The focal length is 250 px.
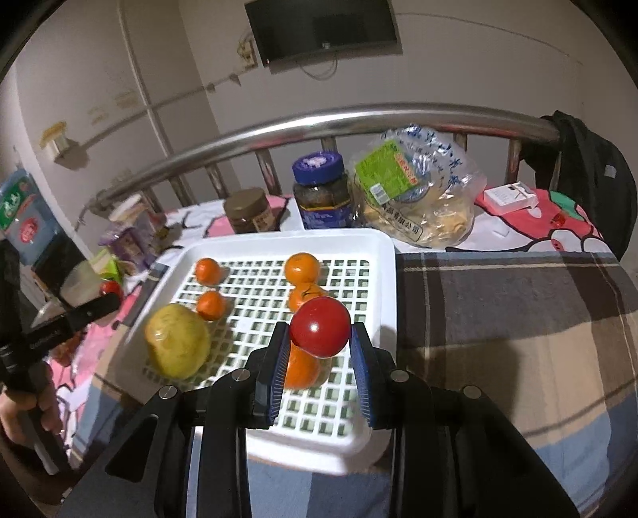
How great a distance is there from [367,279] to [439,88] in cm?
140.5

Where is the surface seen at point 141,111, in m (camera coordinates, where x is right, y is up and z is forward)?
(-0.892, 0.785, 0.812)

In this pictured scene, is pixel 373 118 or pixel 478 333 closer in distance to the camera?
pixel 478 333

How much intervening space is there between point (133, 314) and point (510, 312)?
528 mm

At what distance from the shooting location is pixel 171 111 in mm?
1011

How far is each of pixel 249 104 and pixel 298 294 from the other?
5.145ft

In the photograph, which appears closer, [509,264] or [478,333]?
[478,333]

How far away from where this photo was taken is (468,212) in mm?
279

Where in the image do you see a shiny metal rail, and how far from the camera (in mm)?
[359,116], 379 mm

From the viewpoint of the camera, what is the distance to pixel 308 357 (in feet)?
0.594

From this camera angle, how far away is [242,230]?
37.2 centimetres

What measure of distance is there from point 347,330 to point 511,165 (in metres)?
0.534

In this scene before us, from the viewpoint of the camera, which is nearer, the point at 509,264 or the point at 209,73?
the point at 509,264

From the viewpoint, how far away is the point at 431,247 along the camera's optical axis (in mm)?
298

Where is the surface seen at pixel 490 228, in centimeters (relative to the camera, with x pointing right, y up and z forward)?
(26.3, 5.7, 30.1)

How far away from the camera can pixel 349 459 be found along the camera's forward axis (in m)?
0.128

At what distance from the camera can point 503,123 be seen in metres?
0.305

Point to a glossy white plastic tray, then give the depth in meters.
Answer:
(383,255), 0.259 meters

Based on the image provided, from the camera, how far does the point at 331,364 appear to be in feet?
0.686
